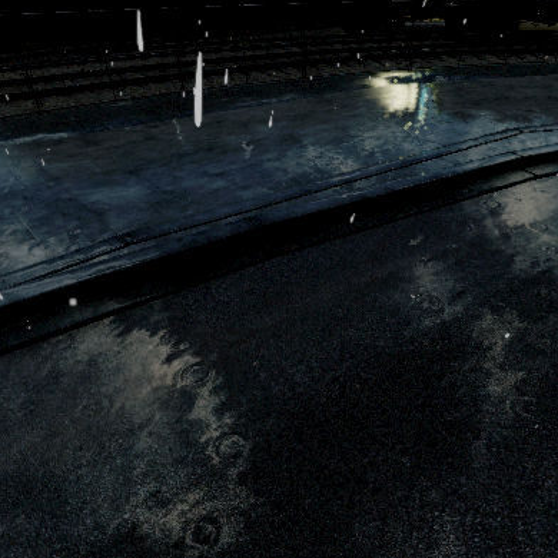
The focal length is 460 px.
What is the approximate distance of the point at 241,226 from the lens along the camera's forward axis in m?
5.95

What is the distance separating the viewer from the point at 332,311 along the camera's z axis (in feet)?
15.7

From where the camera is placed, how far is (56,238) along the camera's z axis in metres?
6.01

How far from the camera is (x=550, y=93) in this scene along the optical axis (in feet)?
37.8

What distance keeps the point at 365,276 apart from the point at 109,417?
3.00 metres

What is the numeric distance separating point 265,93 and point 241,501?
1227 centimetres

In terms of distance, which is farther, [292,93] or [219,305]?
[292,93]

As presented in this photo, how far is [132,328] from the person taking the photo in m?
4.82

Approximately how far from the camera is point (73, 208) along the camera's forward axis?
266 inches

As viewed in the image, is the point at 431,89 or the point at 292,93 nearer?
the point at 431,89

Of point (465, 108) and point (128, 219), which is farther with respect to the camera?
point (465, 108)

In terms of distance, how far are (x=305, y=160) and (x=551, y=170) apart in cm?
432

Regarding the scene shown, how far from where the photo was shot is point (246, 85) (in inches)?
568

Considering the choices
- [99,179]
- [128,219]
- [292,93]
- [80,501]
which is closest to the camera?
[80,501]

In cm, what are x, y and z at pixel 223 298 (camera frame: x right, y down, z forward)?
(-58, 21, 514)

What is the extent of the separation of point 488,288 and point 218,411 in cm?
321

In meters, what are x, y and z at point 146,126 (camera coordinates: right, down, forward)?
(-2.76, -3.26, 10.17)

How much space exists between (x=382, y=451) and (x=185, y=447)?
4.88ft

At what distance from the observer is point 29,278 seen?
17.1ft

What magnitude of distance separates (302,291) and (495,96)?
964 centimetres

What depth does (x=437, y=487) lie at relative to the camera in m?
3.06

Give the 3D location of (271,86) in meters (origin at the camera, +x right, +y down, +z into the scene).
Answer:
(-0.18, -5.89, 14.14)

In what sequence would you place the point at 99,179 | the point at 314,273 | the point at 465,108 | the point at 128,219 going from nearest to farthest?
the point at 314,273, the point at 128,219, the point at 99,179, the point at 465,108
